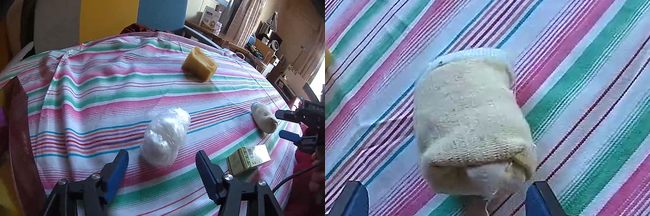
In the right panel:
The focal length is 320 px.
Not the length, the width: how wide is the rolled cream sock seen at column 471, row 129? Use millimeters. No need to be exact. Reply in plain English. 52mm
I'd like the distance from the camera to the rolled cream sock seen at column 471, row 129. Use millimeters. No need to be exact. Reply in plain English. That's 136mm.
